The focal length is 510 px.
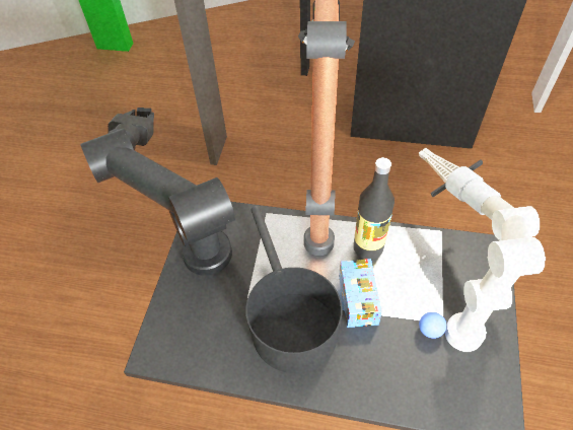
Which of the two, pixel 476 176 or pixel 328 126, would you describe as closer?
pixel 328 126

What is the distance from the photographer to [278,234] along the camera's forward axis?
4.310ft

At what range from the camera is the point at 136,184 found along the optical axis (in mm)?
1067

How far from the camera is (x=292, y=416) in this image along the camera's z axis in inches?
70.64

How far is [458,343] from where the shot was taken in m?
1.093

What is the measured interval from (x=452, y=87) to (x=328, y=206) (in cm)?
142.1

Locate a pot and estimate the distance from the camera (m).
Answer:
(292,312), 1.174 m

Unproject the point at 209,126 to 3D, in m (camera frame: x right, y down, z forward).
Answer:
(-0.353, -0.404, 2.336)

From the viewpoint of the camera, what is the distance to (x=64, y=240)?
7.507 feet

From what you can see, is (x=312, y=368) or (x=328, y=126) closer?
(x=328, y=126)

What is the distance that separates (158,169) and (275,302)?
406mm

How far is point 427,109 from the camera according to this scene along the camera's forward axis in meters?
2.401

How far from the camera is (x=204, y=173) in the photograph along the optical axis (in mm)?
2508

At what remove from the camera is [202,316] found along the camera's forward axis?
3.872 feet

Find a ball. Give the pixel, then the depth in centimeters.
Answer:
(432, 325), 109.5 centimeters

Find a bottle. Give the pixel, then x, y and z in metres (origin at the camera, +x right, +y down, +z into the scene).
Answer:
[374,213], at (0.190, -0.003, 1.116)

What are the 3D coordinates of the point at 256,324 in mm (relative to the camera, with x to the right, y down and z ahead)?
(-70, 249, 1160)

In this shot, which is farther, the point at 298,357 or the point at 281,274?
the point at 281,274

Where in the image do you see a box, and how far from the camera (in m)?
(359, 293), 1.129 m

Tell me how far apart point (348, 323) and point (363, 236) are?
0.666ft

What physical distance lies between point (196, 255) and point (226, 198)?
0.300 metres
